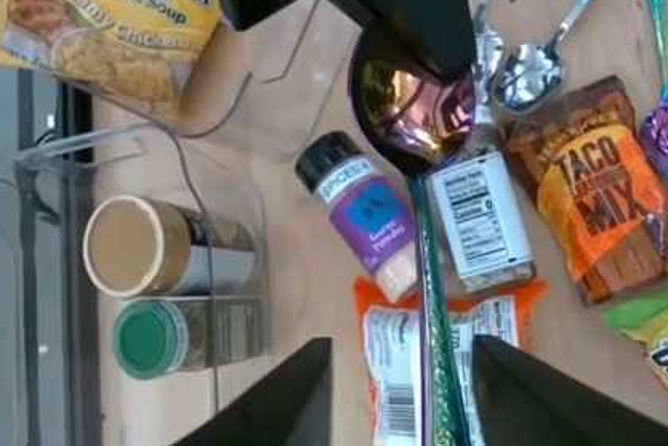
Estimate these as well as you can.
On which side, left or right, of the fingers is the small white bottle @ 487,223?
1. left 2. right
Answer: 2. right
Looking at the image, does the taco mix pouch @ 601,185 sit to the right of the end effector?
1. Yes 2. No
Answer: 1. Yes
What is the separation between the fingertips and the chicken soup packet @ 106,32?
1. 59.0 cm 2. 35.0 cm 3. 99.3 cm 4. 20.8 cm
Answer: 2. 35.0 cm
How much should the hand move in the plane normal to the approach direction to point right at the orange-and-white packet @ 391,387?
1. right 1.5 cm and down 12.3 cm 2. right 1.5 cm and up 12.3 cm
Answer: 1. right 1.5 cm and down 12.3 cm
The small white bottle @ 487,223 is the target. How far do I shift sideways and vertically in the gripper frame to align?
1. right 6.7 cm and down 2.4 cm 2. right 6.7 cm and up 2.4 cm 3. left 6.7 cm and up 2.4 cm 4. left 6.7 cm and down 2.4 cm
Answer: 1. right 6.7 cm and down 2.4 cm
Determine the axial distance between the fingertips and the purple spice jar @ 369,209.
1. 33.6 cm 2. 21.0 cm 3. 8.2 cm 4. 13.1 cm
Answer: 2. 21.0 cm
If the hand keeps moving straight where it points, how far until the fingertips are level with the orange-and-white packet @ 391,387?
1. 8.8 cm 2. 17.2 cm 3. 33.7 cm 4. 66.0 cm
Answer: 2. 17.2 cm
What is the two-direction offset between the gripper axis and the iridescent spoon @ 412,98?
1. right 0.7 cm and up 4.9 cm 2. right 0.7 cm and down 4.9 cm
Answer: 1. right 0.7 cm and up 4.9 cm
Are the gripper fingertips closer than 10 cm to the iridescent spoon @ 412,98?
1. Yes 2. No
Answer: 1. Yes
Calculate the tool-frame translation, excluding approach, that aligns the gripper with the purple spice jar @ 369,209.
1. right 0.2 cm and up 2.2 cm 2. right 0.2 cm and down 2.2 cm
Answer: 2. right 0.2 cm and down 2.2 cm
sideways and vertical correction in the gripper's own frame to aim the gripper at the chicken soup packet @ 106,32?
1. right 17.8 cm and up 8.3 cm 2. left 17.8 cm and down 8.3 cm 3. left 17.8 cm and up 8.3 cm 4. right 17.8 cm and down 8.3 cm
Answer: 3. left 17.8 cm and up 8.3 cm
